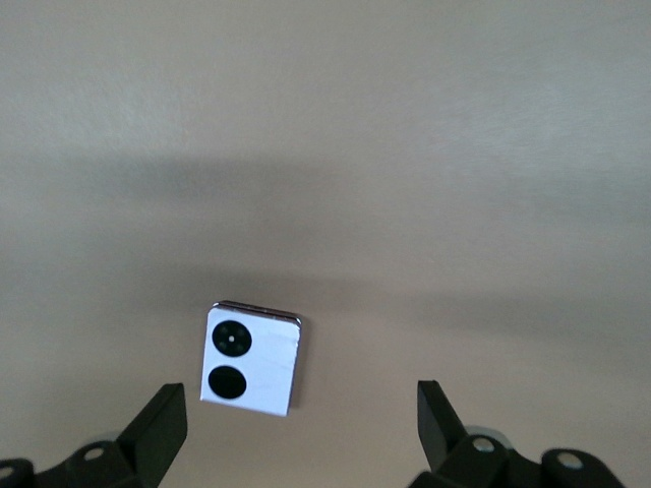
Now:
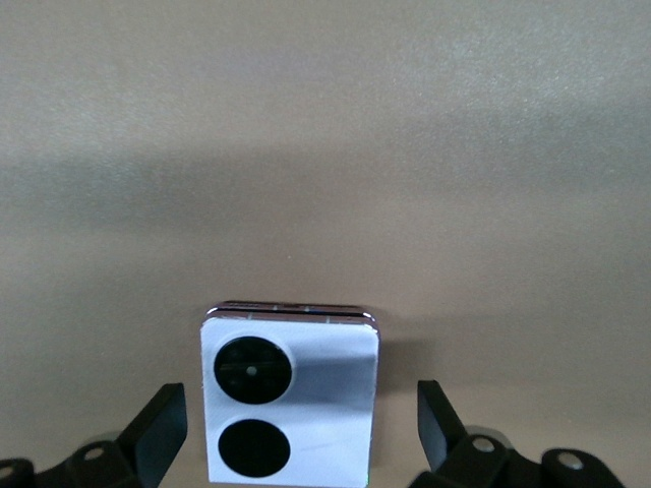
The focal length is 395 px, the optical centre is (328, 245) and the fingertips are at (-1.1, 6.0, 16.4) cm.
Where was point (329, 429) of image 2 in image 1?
[268, 377]
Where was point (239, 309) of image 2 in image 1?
[229, 305]
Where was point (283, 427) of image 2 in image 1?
[244, 373]
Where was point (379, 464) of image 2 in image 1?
[298, 406]
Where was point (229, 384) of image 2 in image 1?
[219, 344]
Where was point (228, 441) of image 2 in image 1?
[213, 376]
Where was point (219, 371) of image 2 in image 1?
[214, 336]
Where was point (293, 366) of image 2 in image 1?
[252, 340]
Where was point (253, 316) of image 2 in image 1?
[236, 310]
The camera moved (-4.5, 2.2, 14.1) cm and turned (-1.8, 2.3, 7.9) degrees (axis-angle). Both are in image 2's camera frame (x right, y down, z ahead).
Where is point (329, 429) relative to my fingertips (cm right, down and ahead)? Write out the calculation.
In image 1: (268, 377)
Lens distortion: small
Corrected for the turn = (268, 377) rotated by (1.8, -2.3, -7.9) degrees = (270, 372)
Disparity in x = 270 − 329 = -59 px
Pixels from centre = 270 − 328 = -58 px
Depth = (focal length × move right − pixels from centre × move ahead) / disparity = (395 × (-4.5) − (-58) × 14.1) / (-59) = (-1777.5 − (-817.8)) / (-59) = -959.7 / (-59) = 16.3 cm
Right of the camera = (x − centre x) × depth / focal length = (329 − 328) × 16.3 / 395 = 0.0 cm
Down from the camera = (y − centre y) × depth / focal length = (429 − 245) × 16.3 / 395 = 7.6 cm
Offset = (right, down, depth) − fingertips = (0.0, 7.6, 16.3) − (-1.1, 6.0, 16.4) = (1.1, 1.6, -0.1) cm
Between the fingers? maybe
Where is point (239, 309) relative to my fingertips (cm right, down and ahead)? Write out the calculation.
In image 1: (229, 305)
Lens distortion: small
Corrected for the turn = (229, 305) rotated by (1.8, -2.3, -7.9) degrees = (221, 307)
Disparity in x = 221 − 239 = -18 px
Pixels from centre = 221 − 328 = -107 px
Depth = (focal length × move right − pixels from centre × move ahead) / disparity = (395 × (-4.5) − (-107) × 14.1) / (-18) = (-1777.5 − (-1508.7)) / (-18) = -268.8 / (-18) = 14.9 cm
Right of the camera = (x − centre x) × depth / focal length = (239 − 328) × 14.9 / 395 = -3.4 cm
Down from the camera = (y − centre y) × depth / focal length = (309 − 245) × 14.9 / 395 = 2.4 cm
Offset = (right, down, depth) − fingertips = (-3.4, 2.4, 14.9) − (-1.1, 6.0, 16.4) = (-2.3, -3.6, -1.5) cm
Between the fingers? no
